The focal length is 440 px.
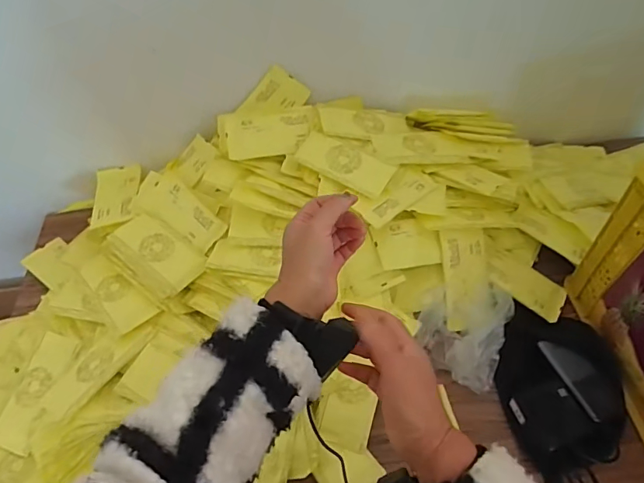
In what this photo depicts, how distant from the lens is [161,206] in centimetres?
80.2

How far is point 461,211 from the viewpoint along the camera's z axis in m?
0.748

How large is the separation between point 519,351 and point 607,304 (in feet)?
0.491

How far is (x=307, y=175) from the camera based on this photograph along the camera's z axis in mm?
743

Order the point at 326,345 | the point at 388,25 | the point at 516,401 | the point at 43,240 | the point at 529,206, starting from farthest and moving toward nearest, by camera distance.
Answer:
the point at 388,25 → the point at 43,240 → the point at 529,206 → the point at 516,401 → the point at 326,345

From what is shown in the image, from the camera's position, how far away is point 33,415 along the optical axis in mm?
660

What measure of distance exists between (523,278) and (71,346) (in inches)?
30.46

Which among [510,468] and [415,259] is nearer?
[510,468]

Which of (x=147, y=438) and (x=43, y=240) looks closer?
(x=147, y=438)

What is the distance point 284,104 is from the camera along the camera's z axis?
0.809 meters

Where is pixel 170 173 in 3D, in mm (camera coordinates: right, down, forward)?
(-282, -127, 824)

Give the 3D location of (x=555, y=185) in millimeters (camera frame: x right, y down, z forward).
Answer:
(448, -107, 851)

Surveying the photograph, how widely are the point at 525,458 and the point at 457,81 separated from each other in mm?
1085

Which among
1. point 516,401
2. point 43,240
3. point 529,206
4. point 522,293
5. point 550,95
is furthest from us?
point 550,95

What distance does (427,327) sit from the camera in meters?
0.703

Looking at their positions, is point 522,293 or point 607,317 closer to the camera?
point 607,317

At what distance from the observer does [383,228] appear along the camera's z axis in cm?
73.4

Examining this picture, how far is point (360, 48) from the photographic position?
1422 mm

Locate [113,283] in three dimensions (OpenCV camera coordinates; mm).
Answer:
(-351, 71, 744)

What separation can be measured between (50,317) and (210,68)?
0.840 meters

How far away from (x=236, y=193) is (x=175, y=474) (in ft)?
1.567

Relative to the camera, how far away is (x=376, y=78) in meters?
1.419

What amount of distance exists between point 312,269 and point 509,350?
1.413 ft
